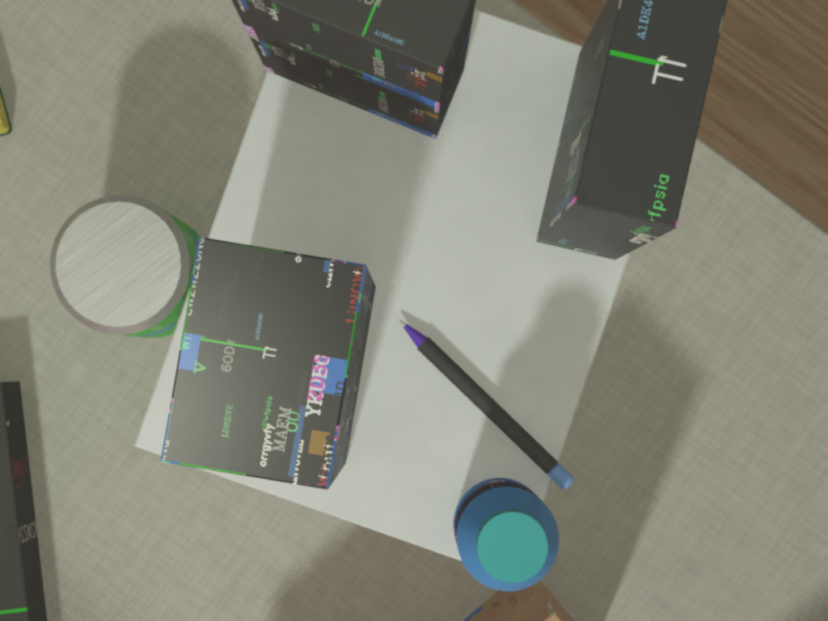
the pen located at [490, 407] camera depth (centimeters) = 73.9
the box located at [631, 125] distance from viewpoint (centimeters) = 57.7
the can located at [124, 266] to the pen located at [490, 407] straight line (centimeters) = 21.3
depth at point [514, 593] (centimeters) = 86.1
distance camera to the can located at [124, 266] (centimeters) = 80.6
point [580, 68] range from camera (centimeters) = 71.9
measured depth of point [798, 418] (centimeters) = 91.3
